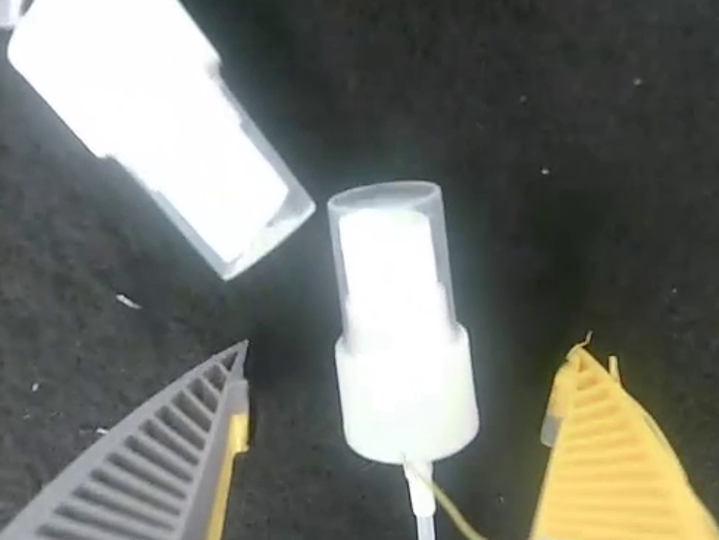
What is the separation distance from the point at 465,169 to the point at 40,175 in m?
0.075

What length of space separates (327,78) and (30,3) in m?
0.045

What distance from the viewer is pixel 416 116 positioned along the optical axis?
0.114 metres

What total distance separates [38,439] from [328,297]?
0.066m

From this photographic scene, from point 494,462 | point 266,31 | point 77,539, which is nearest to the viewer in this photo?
point 77,539

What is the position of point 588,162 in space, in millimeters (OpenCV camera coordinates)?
(39, -18, 117)

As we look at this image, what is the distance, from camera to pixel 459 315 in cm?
12.6

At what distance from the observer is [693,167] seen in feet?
0.385

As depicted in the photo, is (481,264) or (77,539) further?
(481,264)

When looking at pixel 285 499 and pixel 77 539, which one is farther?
pixel 285 499

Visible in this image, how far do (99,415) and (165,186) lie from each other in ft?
0.187

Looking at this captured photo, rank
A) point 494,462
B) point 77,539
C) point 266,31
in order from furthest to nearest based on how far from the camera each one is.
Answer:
1. point 494,462
2. point 266,31
3. point 77,539

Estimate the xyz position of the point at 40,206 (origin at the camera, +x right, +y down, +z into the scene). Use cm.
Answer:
(-5.7, -1.1, 11.8)

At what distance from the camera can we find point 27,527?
0.263 feet

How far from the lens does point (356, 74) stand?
11.1 cm

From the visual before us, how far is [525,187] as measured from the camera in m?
0.118

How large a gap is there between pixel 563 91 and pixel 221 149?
57 mm

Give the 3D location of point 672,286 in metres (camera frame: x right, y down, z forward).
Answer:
(0.057, 0.003, 0.125)

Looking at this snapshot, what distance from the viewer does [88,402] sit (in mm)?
130

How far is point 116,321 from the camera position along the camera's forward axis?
0.125 meters

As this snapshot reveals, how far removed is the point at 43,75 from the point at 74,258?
37mm

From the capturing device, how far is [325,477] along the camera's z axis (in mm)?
137

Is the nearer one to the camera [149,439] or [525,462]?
[149,439]
